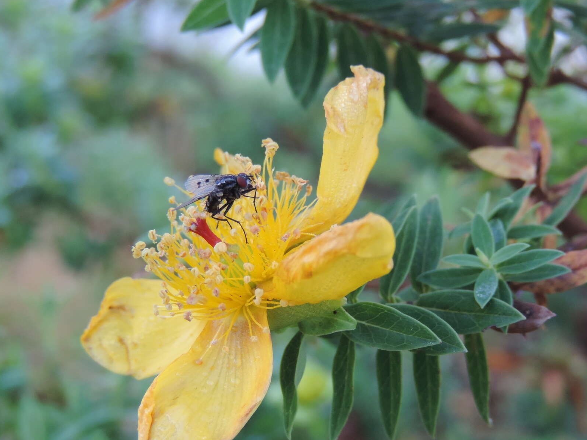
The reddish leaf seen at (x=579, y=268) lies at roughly 78 mm from the camera.
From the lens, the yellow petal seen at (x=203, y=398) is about 80 mm away.
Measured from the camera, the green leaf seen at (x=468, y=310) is 78 mm away.
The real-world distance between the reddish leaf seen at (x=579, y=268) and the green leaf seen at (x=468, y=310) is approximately 12 mm.
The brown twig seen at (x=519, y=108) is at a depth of 104 mm.
